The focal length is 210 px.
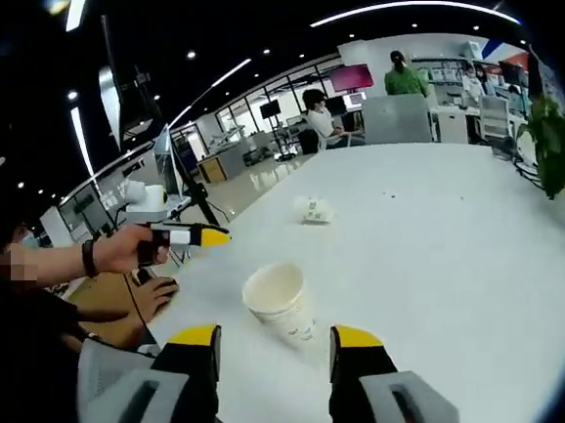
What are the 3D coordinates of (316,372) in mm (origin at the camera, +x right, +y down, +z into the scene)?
(45, 201, 198)

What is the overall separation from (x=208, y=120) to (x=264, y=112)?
2.61 metres

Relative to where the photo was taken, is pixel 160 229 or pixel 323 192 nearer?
pixel 160 229

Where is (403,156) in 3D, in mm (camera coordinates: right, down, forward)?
(507, -239, 738)

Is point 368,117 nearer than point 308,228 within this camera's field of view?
No

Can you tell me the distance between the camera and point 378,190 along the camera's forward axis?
0.56 metres

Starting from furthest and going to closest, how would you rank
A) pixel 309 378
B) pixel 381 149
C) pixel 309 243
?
pixel 381 149, pixel 309 243, pixel 309 378

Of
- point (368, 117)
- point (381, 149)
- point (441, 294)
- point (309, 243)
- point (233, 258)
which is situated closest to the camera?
point (441, 294)

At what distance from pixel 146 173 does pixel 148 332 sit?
600.9 centimetres

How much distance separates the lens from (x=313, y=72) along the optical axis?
420.9 cm

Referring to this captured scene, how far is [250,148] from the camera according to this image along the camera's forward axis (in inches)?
205.81

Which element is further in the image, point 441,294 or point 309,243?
point 309,243

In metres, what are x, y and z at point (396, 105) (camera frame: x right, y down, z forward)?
(0.700, -0.662, 1.003)

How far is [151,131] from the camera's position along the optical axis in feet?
15.74

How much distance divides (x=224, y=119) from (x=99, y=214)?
15.387 feet

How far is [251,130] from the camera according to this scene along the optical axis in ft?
18.80

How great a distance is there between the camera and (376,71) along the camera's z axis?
10.775ft

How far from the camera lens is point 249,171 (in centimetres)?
489.1

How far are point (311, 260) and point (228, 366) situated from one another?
0.25m

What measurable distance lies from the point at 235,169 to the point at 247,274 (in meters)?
4.82

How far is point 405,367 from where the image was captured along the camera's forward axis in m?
0.16

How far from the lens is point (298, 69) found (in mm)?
4346

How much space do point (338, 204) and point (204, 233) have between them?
0.38m
